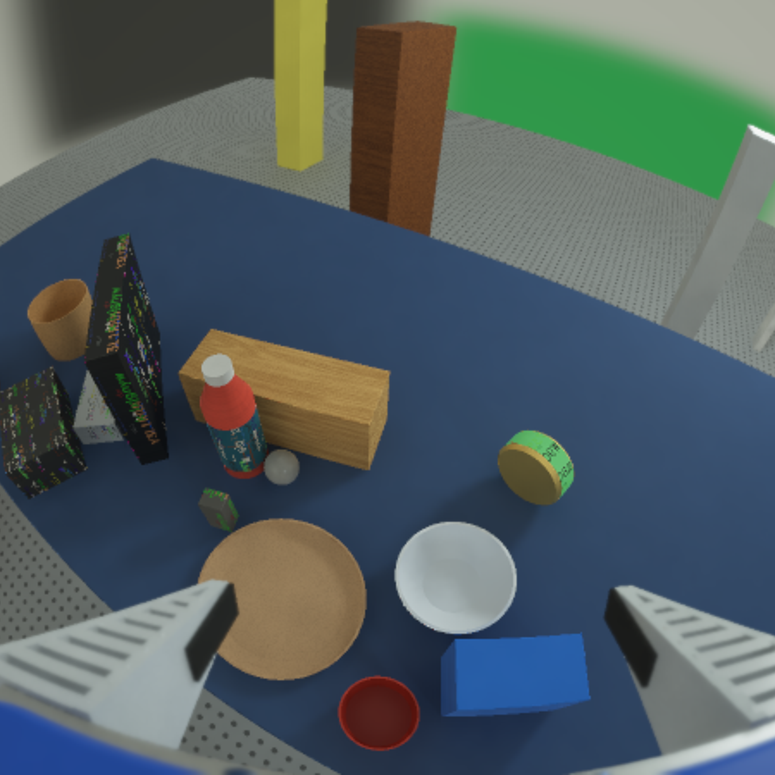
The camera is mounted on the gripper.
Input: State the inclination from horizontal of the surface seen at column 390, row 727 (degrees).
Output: 0
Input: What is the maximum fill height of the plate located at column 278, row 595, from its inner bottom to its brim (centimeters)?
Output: 1.1
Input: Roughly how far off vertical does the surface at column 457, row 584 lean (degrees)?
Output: 90
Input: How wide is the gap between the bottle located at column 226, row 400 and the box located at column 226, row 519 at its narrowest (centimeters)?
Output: 4.6
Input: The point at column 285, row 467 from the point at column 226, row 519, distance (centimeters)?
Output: 8.5
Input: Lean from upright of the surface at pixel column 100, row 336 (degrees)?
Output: 90
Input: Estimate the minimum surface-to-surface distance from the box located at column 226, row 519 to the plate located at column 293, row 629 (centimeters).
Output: 0.7
